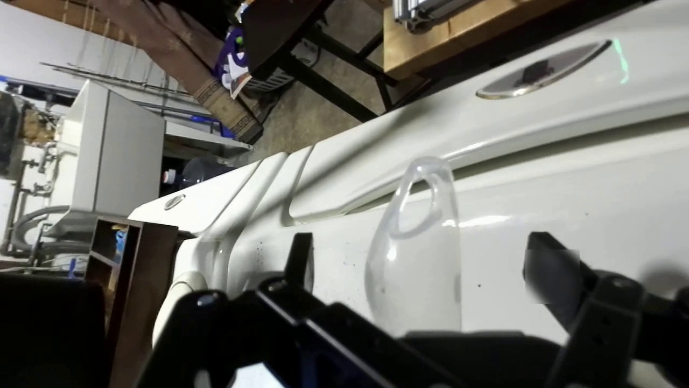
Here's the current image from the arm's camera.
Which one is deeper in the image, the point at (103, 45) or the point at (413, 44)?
the point at (103, 45)
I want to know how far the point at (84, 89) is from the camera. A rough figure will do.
2.5 metres
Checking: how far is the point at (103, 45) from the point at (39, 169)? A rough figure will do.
1.0 metres
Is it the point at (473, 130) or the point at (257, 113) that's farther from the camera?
the point at (257, 113)
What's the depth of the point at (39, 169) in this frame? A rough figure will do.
2.7 metres
